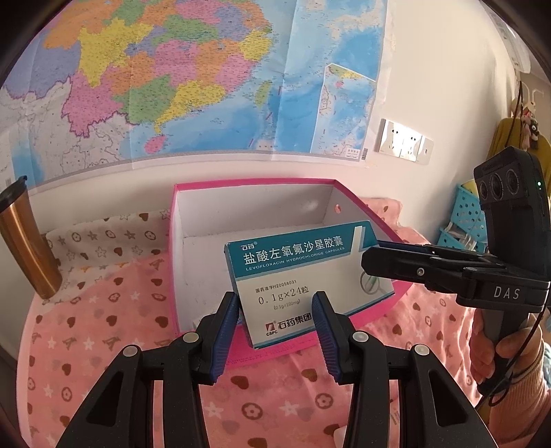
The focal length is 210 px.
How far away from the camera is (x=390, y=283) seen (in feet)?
0.472

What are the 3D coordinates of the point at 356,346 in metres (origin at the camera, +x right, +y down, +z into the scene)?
(0.031, 0.040, 0.070)

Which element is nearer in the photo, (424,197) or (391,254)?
(391,254)

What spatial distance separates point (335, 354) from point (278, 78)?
0.363 m

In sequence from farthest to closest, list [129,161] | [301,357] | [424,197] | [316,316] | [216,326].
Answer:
[424,197] > [129,161] > [301,357] > [316,316] > [216,326]

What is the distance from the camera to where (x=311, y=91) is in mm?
296

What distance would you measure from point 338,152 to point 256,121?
0.183 m

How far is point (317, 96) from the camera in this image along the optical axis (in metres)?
0.305

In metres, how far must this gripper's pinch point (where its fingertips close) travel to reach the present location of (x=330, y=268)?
0.039

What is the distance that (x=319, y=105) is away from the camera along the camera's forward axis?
0.317 metres

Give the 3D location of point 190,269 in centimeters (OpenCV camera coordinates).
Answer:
(-13.0, 4.1, 30.0)

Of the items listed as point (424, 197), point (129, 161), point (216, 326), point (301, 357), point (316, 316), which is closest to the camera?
point (216, 326)

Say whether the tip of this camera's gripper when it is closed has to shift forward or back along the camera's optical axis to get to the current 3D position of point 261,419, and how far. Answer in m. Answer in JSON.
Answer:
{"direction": "forward", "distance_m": 0.032}

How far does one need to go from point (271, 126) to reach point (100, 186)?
31.4 centimetres

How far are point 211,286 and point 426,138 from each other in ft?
2.125

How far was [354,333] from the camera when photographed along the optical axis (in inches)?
3.06

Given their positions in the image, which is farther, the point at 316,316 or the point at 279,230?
the point at 279,230

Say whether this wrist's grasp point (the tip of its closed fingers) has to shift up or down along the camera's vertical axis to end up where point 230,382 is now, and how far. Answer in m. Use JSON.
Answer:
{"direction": "down", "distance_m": 0.118}

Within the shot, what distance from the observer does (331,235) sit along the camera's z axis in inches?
5.54

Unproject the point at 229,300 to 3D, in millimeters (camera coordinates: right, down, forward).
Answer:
(-25, 30, 107)

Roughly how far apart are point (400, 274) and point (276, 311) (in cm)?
7.7

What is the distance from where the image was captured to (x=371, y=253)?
0.408ft

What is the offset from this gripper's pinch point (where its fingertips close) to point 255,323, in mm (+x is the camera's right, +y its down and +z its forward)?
(-11, 10, -20)

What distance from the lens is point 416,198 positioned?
1.878ft

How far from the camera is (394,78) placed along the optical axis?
12.12 inches

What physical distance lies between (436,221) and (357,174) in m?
0.569
